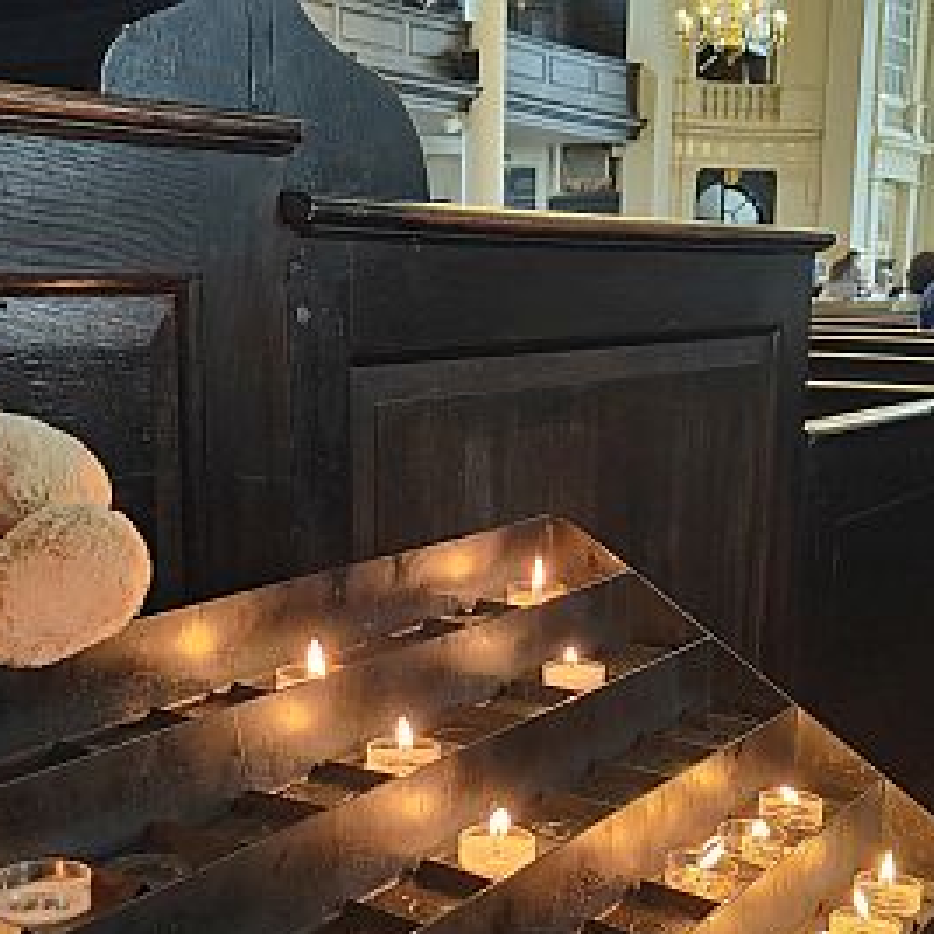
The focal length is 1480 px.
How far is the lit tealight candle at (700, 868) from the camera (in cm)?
111.8
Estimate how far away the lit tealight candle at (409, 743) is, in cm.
110.1
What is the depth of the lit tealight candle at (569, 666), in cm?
126.9
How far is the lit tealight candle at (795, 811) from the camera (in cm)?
122.0
